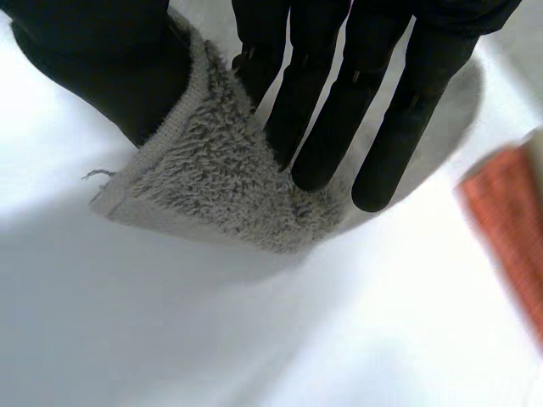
Is it the point at 508,186 or the point at 13,67 that's closer to the camera?
Answer: The point at 13,67 sits closer.
Less than 0.41 meters from the camera: is that where the point at 464,314 is? Reply YES or NO.
Answer: YES
How far does the point at 87,118 lie from the point of view of this shot (m)?
Answer: 0.155 meters.
So how far away from us is the point at 355,266 in this picture (m)?
Answer: I'd estimate 0.198 meters.
